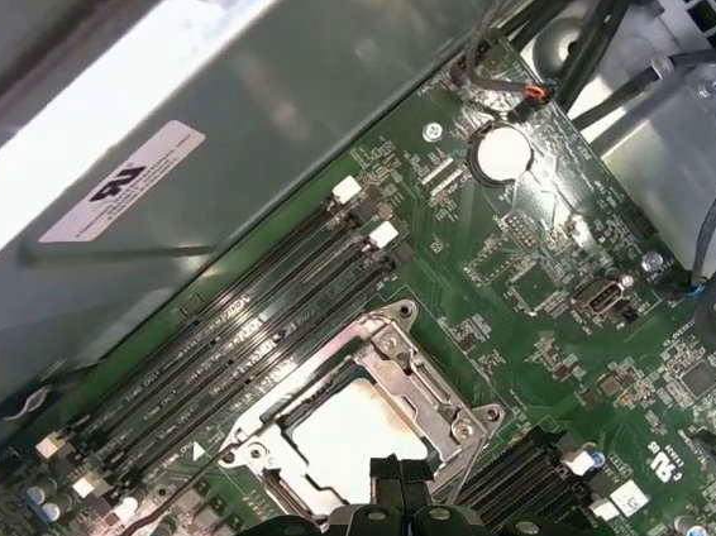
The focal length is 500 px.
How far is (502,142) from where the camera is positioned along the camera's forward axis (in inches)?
7.51

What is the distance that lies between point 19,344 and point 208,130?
0.260 feet

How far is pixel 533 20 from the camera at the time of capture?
0.678 ft

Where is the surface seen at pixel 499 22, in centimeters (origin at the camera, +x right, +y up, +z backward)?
(5.7, 10.0, -20.4)

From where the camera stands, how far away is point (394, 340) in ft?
0.641

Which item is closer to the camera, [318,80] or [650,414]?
[318,80]

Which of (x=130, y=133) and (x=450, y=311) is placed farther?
(x=450, y=311)

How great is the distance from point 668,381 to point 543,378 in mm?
53

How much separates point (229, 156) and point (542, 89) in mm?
116

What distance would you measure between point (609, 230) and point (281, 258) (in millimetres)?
131

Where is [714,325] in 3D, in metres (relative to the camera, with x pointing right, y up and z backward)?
(0.139, -0.022, -0.189)

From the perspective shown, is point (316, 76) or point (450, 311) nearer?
point (316, 76)

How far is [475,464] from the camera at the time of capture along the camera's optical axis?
0.670 feet

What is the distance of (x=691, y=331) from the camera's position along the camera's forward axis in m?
0.200

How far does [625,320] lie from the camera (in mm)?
200

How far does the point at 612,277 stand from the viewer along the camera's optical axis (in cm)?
19.2

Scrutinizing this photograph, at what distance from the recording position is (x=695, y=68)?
0.205 metres
